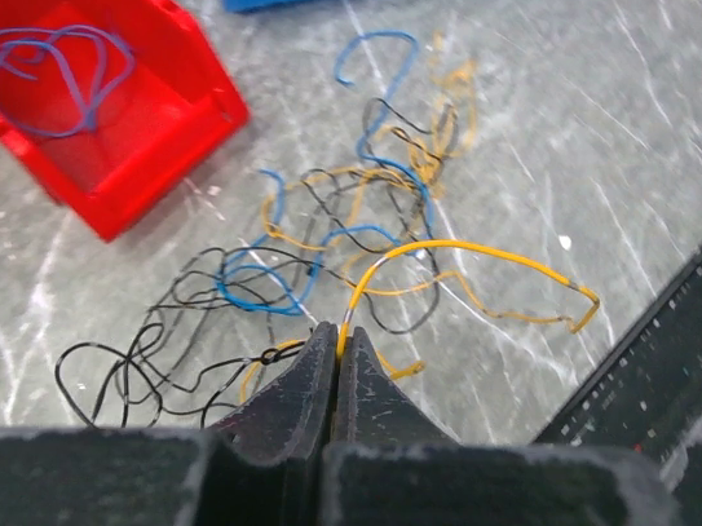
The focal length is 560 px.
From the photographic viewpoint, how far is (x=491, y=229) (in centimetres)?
38.7

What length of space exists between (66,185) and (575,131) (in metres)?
0.353

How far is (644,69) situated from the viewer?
17.99 inches

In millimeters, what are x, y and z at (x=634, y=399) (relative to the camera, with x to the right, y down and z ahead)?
(186, 90, 357)

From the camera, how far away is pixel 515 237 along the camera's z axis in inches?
15.24

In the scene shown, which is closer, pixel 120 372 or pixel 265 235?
pixel 120 372

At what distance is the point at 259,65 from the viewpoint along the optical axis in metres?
0.406

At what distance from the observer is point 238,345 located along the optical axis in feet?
1.105

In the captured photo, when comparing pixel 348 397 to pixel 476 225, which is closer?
pixel 348 397

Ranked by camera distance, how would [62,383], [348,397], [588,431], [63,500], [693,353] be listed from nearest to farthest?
[63,500] → [348,397] → [62,383] → [588,431] → [693,353]

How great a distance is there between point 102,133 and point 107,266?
0.091m

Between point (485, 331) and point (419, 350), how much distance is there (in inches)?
1.84

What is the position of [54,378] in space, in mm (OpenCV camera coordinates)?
(-167, 65, 318)

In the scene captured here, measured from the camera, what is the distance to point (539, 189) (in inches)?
15.87

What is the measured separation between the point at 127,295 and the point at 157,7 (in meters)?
0.167

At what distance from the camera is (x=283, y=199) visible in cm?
37.3

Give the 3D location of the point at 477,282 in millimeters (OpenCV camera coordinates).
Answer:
(85, 13, 372)

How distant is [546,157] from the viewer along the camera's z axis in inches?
16.26

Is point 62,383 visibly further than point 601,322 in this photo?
No

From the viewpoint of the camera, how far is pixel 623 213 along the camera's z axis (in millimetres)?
406

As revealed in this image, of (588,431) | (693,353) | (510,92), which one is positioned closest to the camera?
(588,431)

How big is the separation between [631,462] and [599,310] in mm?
376
